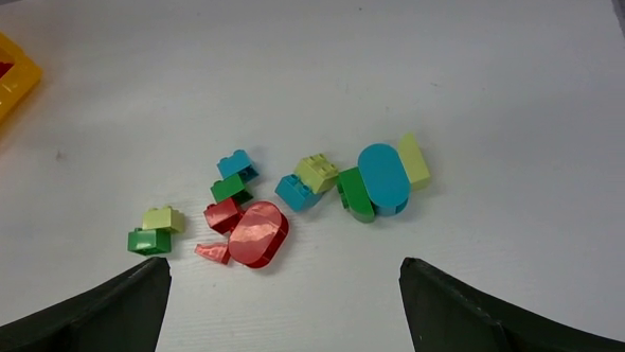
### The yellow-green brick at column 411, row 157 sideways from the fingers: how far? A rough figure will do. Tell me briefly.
Roughly 0.11 metres to the right.

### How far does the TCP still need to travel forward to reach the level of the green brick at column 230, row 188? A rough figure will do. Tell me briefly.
The green brick at column 230, row 188: 0.20 metres.

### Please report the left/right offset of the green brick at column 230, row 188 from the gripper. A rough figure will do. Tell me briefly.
That's 0.05 metres to the left.

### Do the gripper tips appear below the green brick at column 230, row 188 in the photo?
Yes.

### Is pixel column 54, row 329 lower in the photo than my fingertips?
Yes.

